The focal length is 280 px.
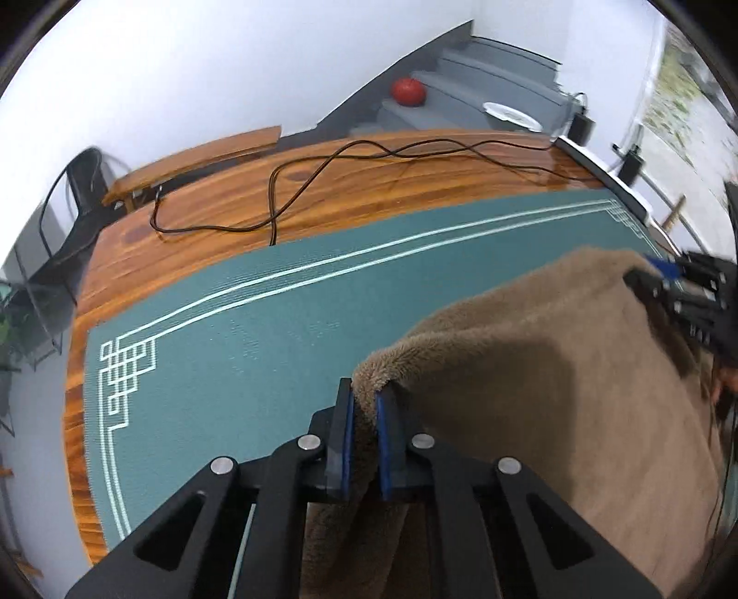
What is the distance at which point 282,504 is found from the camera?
0.175ft

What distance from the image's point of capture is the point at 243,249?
0.780ft

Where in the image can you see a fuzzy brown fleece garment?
[554, 369]

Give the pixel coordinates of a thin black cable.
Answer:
[277,203]

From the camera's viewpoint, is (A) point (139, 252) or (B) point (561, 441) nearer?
(B) point (561, 441)

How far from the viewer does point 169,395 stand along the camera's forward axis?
0.542 feet

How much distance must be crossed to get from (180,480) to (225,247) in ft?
0.67

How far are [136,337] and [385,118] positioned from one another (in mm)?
1781

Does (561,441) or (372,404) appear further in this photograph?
(561,441)

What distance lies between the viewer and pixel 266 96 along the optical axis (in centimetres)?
111.7

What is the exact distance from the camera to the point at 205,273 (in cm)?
21.9

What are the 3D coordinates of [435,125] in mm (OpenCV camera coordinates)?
(380, -997, 1226)

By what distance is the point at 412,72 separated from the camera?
1.28m

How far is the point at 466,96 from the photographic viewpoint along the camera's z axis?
3.659 ft

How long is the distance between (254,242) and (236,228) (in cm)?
3.4

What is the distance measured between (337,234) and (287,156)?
179 millimetres

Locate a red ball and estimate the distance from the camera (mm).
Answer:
[408,91], 1258 mm

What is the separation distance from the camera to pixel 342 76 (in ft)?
3.87

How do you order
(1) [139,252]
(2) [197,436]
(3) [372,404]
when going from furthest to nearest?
(1) [139,252] → (2) [197,436] → (3) [372,404]

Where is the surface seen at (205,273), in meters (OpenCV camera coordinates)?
(-0.138, -0.036, 0.219)
